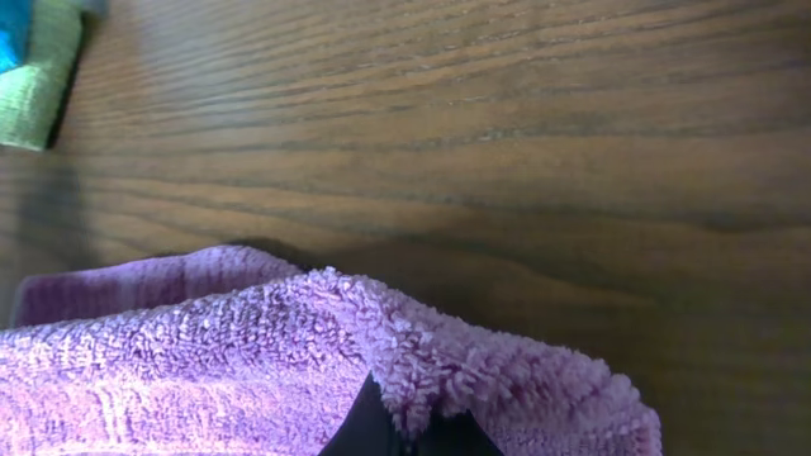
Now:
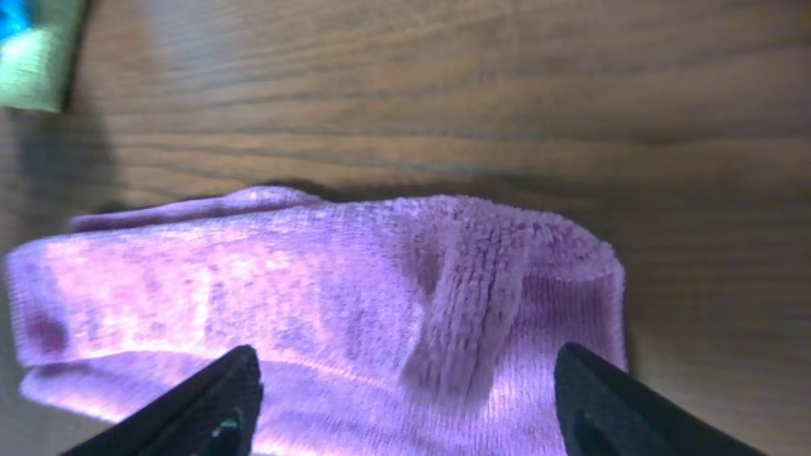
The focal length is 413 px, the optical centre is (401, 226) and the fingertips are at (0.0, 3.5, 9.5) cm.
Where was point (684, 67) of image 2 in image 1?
[751, 132]
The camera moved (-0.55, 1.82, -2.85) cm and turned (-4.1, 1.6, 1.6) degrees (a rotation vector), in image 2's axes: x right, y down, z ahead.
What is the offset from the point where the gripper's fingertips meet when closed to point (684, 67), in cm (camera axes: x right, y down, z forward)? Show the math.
In image 1: (751, 132)
Lens distortion: small
Without the rotation = (751, 132) rotated by (4.1, -1.6, -1.6) degrees = (735, 93)
Disparity in x = 735 - 684 = 51 px
Pixels from centre = 735 - 401 = 334 px
Depth = (focal length * move right - pixels from centre * move ahead) / disparity = (413 * (-0.55) - 334 * (-2.85)) / 51 = (-227.15 - (-951.9)) / 51 = 724.75 / 51 = 14.2 cm
Right of the camera ~ 9.9 cm
Down from the camera ~ -5.5 cm
Offset = (right, down, depth) - fingertips = (9.9, -5.5, 14.2) - (0.0, 3.5, 9.5) = (9.9, -9.0, 4.7) cm
Would closing now pinch that exact spot? no
